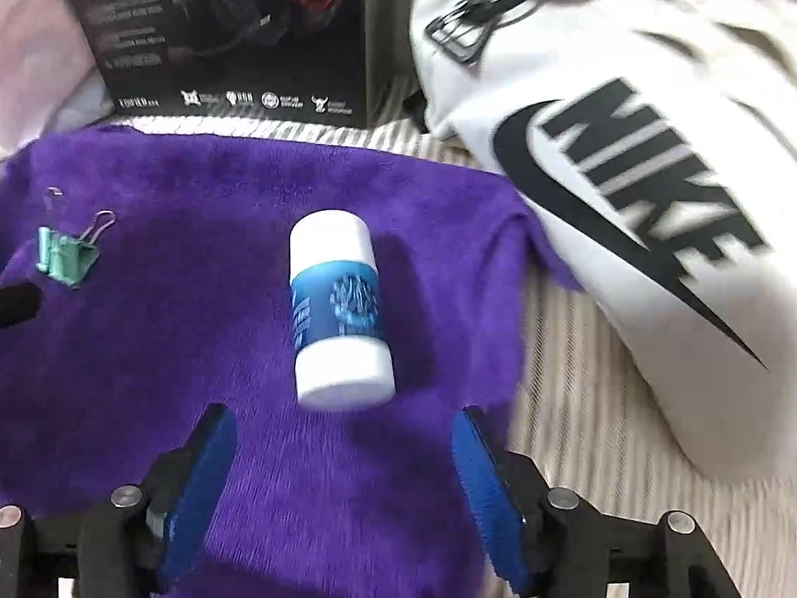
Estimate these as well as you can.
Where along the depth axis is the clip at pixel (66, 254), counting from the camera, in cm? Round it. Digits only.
20
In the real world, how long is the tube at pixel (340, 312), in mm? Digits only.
80
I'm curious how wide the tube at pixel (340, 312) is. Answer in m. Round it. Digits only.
0.03
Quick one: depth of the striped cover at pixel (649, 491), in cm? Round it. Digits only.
14
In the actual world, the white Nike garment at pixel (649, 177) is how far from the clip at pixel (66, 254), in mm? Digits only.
269
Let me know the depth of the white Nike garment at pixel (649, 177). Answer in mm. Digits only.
115
